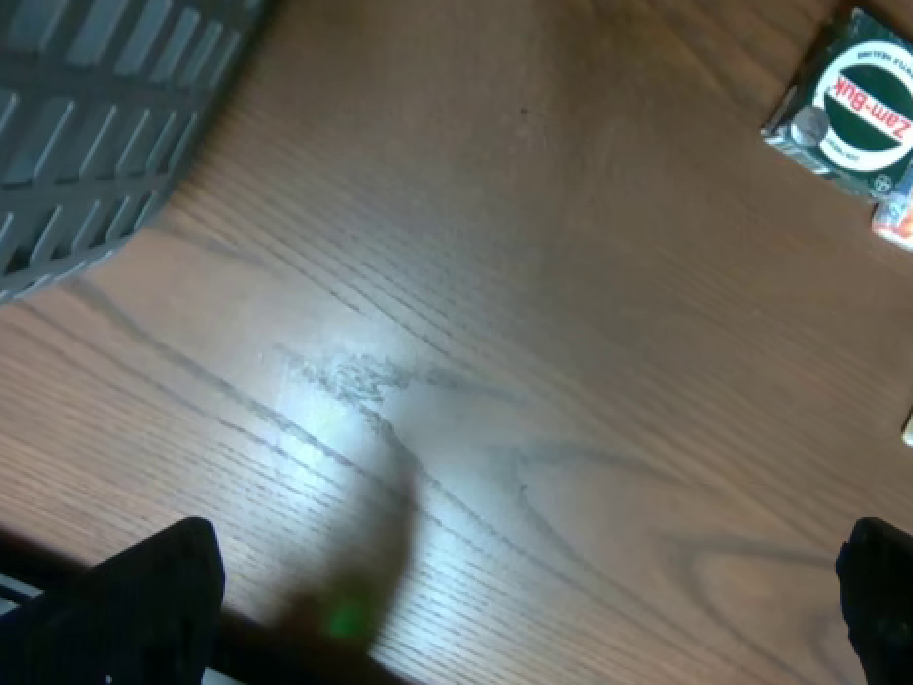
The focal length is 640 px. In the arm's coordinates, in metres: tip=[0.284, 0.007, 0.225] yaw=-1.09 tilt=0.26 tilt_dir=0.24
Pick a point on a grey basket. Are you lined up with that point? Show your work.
Grey basket: at (62, 70)
Where the gripper would land: (495, 303)
Gap right in the image ≈ -0.115 m
Gap up in the image ≈ 0.085 m
Image right, in the arm's axes = (cos(yaw), sin(yaw)) = (cos(-1.09), sin(-1.09)) = (0.462, -0.887)
Image up, in the arm's axes = (-sin(yaw), cos(yaw)) = (0.887, 0.462)
Move = gap right × image right + gap up × image up = -0.115 × (0.462, -0.887) + 0.085 × (0.887, 0.462) = (0.022, 0.141) m
Target = tip + move = (0.284, 0.007) + (0.022, 0.141) = (0.306, 0.148) m
Distance to move = √(0.022² + 0.141²) = 0.143 m
Lined up (within 0.02 m)? 0.143 ≥ 0.02, so no
